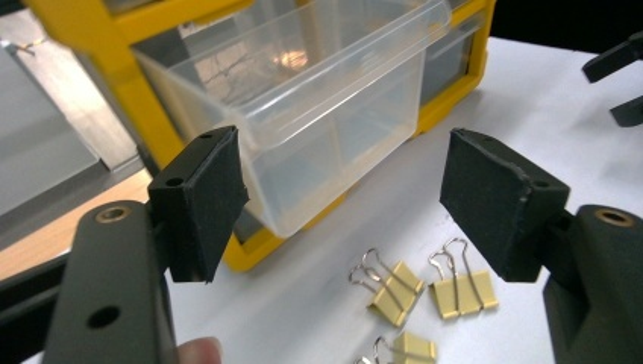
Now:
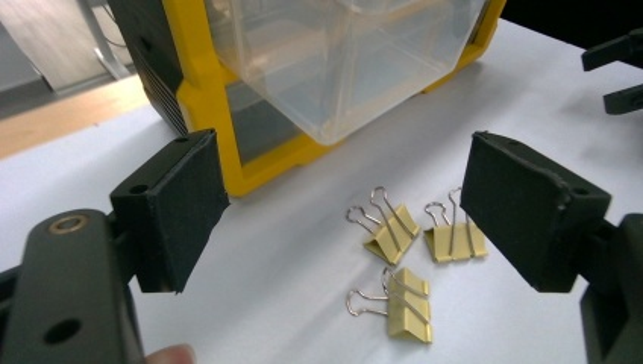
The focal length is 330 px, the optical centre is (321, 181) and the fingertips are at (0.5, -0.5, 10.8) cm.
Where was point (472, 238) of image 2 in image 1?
[478, 289]
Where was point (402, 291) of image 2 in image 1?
[403, 359]
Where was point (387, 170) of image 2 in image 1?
[388, 222]
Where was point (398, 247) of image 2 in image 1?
[400, 308]
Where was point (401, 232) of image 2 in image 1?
[402, 291]
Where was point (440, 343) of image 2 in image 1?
out of view
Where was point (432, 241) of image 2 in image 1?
[436, 297]
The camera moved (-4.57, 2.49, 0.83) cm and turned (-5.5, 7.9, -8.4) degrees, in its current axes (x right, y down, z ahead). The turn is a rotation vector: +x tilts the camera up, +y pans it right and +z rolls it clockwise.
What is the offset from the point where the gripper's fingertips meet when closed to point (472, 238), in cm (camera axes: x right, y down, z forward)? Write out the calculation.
Match in image 1: (478, 289)
Lens distortion: small
With the camera's turn undone = (478, 289) rotated by (5.5, -7.9, 8.4) degrees = (408, 267)
Disparity in x = 408 − 472 = -64 px
Pixels from centre = 408 − 321 = 87 px
Depth = (focal length × move right − pixels from centre × move ahead) ÷ disparity = (330 × (-4.57) − 87 × 0.83) ÷ (-64) = (-1508.1 − 72.21) ÷ (-64) = -1580.31 ÷ (-64) = 24.7 cm
Right of the camera = (x − centre x) × depth ÷ focal length = (472 − 321) × 24.7 ÷ 330 = 11.3 cm
Down from the camera = (y − centre y) × depth ÷ focal length = (238 − 181) × 24.7 ÷ 330 = 4.3 cm
Offset = (right, down, depth) − fingertips = (11.3, 4.3, 24.7) − (0.5, -0.5, 10.8) = (10.8, 4.8, 13.9) cm
If I closed now, would that point be between the fingertips? no
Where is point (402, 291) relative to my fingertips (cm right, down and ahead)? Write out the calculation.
Match in image 1: (403, 359)
Lens distortion: small
With the camera's turn undone = (403, 359) rotated by (5.5, -7.9, 8.4) degrees = (331, 323)
Disparity in x = 331 − 402 = -71 px
Pixels from centre = 331 − 321 = 10 px
Depth = (focal length × move right − pixels from centre × move ahead) ÷ disparity = (330 × (-4.57) − 10 × 0.83) ÷ (-71) = (-1508.1 − 8.3) ÷ (-71) = -1516.4 ÷ (-71) = 21.4 cm
Right of the camera = (x − centre x) × depth ÷ focal length = (402 − 321) × 21.4 ÷ 330 = 5.3 cm
Down from the camera = (y − centre y) × depth ÷ focal length = (291 − 181) × 21.4 ÷ 330 = 7.1 cm
Offset = (right, down, depth) − fingertips = (5.3, 7.1, 21.4) − (0.5, -0.5, 10.8) = (4.8, 7.6, 10.6) cm
If I closed now, would that point be between the fingertips? no
